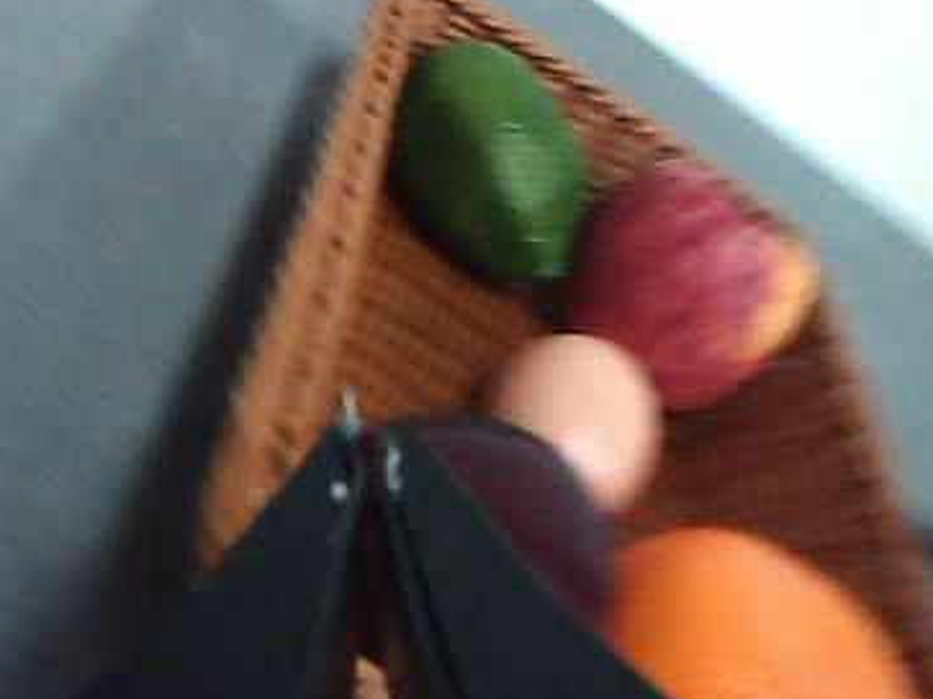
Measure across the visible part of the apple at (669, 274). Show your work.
True size ≈ 7.0 cm
Endpoints: (594, 213), (772, 357)
Size in the image = √((772 − 594)² + (357 − 213)²) = 229 px
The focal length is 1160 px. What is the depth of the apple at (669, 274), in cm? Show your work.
Depth = focal length × true size / size in the image = 1160 × 7.0 / 229 = 35.5 cm
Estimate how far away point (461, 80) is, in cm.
36.9
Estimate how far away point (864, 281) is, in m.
0.66
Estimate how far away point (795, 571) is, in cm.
26.1
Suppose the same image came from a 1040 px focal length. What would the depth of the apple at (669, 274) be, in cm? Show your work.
Depth = focal length × true size / size in the image = 1040 × 7.0 / 229 = 31.8 cm
